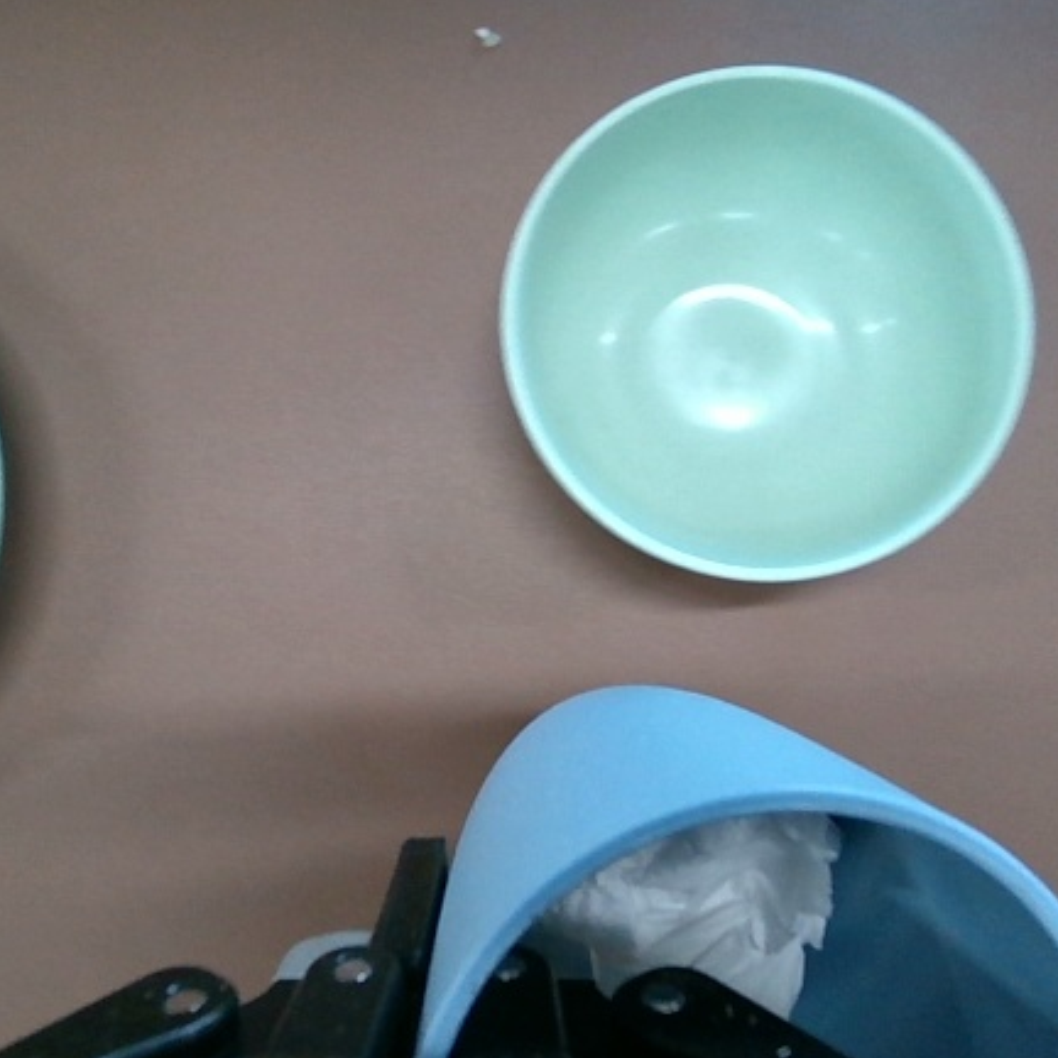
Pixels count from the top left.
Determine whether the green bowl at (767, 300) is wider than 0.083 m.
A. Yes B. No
A
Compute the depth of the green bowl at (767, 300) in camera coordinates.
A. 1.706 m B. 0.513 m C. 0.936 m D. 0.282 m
D
